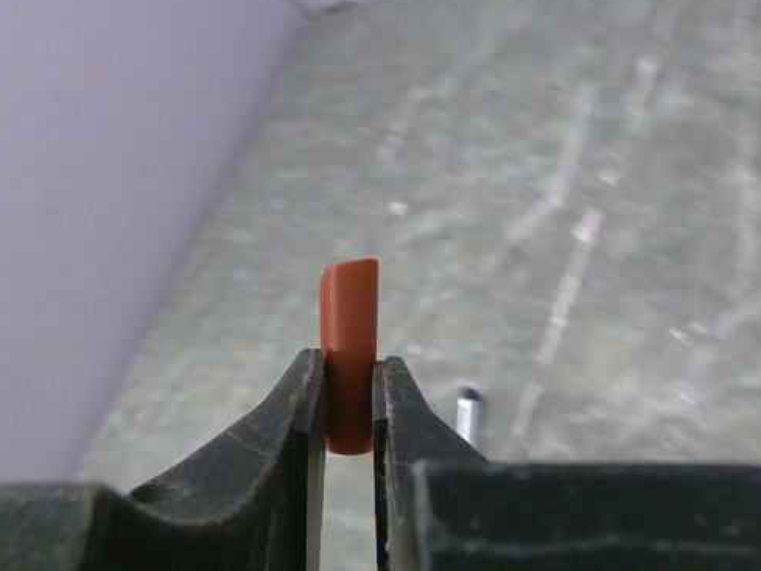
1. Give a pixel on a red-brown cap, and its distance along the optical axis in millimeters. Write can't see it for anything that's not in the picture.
[349, 324], 143mm
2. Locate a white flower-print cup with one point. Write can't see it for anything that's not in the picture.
can't see it
